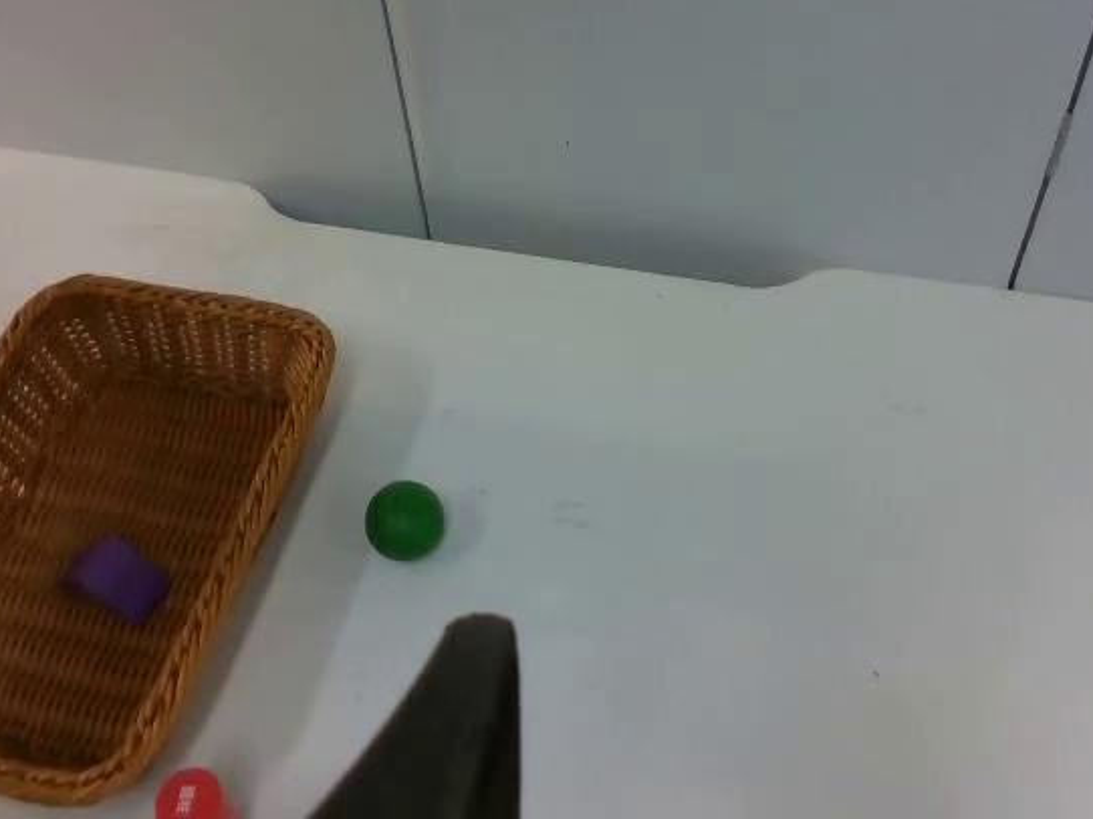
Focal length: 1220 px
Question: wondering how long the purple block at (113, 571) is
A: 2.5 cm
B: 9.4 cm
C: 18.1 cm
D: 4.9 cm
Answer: D: 4.9 cm

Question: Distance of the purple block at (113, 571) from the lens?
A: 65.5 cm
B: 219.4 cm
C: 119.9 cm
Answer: A: 65.5 cm

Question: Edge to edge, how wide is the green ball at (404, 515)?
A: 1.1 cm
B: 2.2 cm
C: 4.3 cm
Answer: C: 4.3 cm

